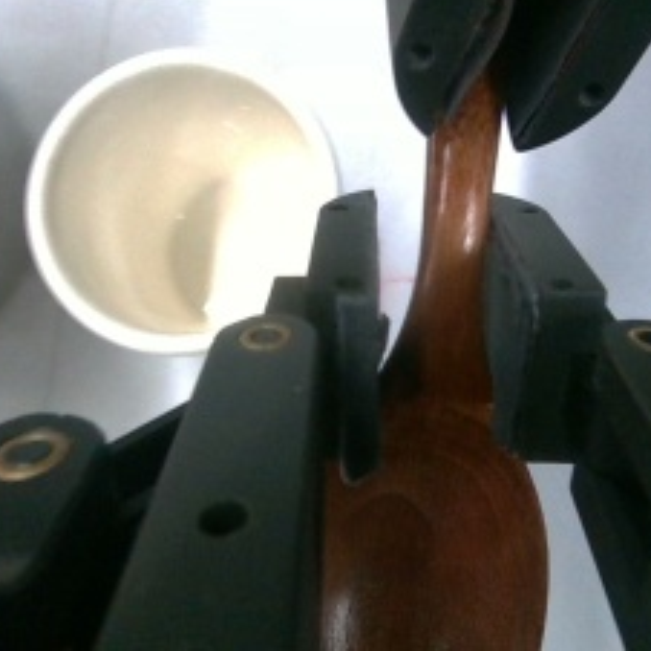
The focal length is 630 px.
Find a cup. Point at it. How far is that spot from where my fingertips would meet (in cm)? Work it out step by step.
Where the fingertips would meet: pixel (410, 278), depth: about 10.8 cm
Cup: pixel (182, 182), depth: about 17.3 cm
Ahead = object depth - fingertip depth = 17.3 - 10.8 = 6.5 cm
Right of the fingertips: about -6.0 cm
Down from the fingertips: about -3.0 cm
Distance = sqrt(ahead^2 + right^2 + down^2) = sqrt(6.5^2 + (-6.0)^2 + (-3.0)^2) = 9.3 cm
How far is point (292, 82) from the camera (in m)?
0.201
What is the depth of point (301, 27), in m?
0.203
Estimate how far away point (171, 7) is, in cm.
20.5
